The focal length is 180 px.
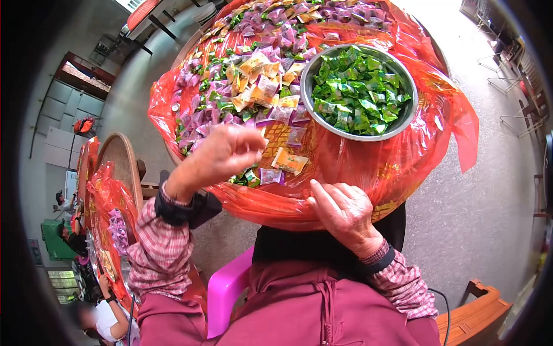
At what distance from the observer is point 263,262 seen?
0.41 m

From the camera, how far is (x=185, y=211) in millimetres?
193

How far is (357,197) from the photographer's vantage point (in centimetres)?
24.3

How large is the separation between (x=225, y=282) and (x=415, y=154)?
487 millimetres

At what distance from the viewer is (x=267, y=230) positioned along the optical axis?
17.80 inches

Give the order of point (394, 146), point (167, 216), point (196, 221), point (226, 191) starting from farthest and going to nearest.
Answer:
point (226, 191)
point (394, 146)
point (196, 221)
point (167, 216)

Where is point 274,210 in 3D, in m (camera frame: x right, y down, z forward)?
(-0.024, 0.058, 0.285)

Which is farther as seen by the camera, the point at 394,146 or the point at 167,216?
the point at 394,146

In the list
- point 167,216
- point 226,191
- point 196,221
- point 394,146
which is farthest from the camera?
point 226,191

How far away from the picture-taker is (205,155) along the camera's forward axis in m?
0.19

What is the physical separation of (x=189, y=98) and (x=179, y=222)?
38.4 cm

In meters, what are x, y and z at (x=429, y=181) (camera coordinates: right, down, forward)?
(0.799, 0.040, 0.776)

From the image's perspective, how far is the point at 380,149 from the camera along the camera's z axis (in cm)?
28.2

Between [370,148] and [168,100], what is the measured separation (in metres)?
0.56

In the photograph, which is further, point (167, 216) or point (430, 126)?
point (430, 126)

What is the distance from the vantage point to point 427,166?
0.25 m

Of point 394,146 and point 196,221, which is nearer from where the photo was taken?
point 196,221

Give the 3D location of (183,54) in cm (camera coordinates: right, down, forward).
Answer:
(-42.0, -47.6, 48.1)

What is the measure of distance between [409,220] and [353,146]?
764 mm

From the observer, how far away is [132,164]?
0.47m

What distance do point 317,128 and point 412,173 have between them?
194mm

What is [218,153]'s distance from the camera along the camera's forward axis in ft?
0.64

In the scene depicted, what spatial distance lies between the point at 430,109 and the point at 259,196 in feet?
1.26
